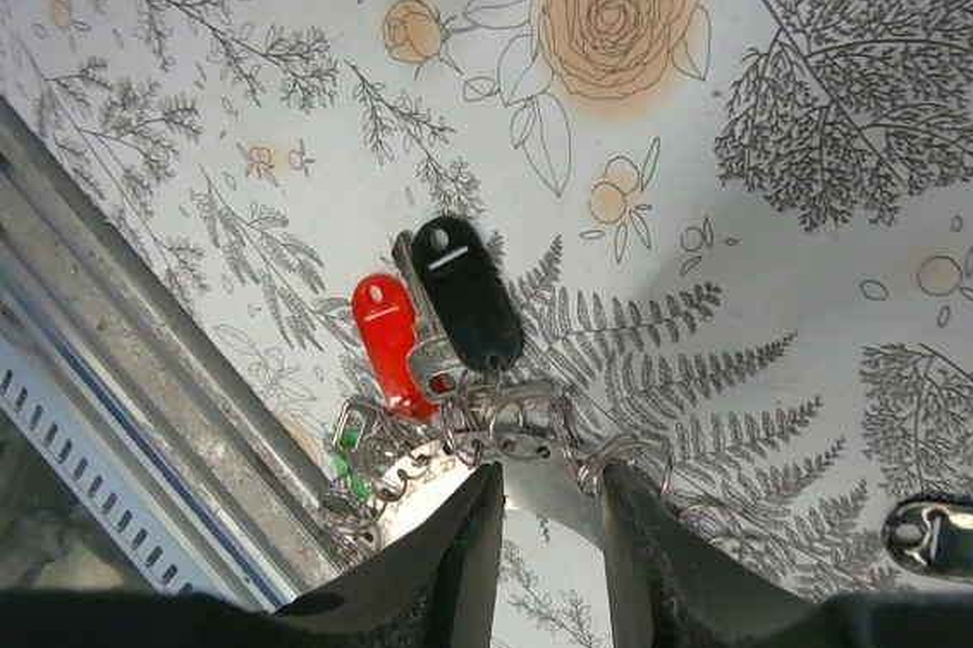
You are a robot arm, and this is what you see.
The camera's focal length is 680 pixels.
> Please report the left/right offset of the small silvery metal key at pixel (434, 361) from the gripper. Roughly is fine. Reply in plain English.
4 cm to the left to line up with the small silvery metal key at pixel (434, 361).
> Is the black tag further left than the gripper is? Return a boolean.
True
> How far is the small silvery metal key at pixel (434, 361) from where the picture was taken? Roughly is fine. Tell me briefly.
21 cm or so.
